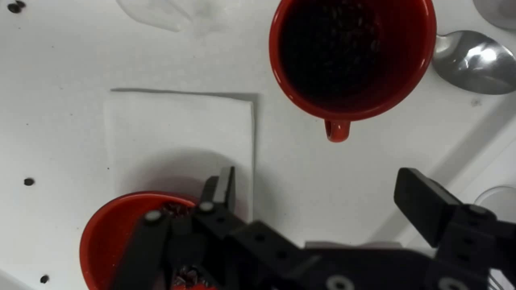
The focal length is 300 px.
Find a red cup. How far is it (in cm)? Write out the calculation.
Pixel: (403, 76)
Edges: (272, 71), (425, 71)
Apparent size = 425 - 272 = 153 px
True size: about 8.8 cm
Distance = focal length * true size / apparent size = 300 * 8.8 / 153 = 17.3 cm
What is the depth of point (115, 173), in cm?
30.4
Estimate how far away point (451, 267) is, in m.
0.08
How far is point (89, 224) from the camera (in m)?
0.26
